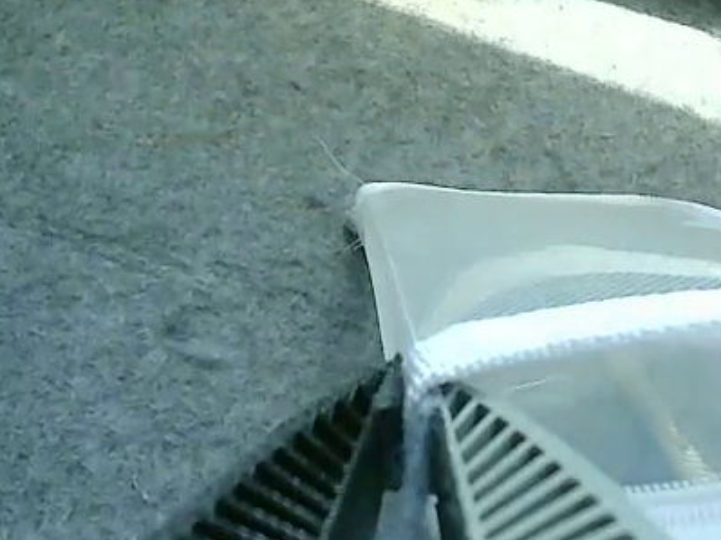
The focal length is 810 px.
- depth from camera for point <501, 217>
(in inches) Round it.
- 12 inches
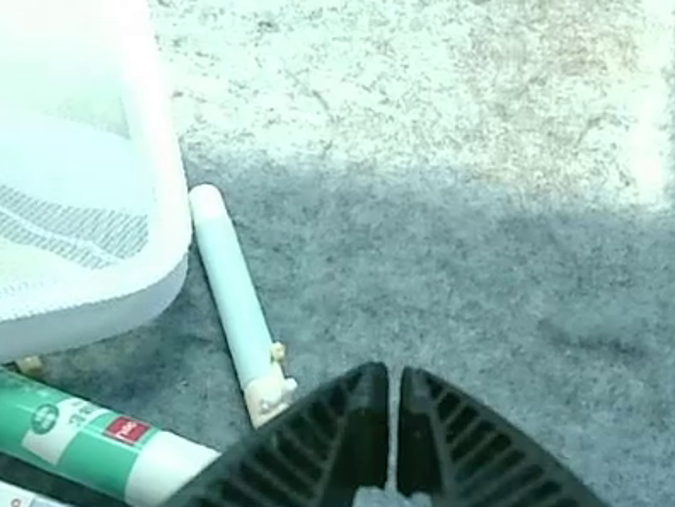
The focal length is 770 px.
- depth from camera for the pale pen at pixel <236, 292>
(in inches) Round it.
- 9 inches
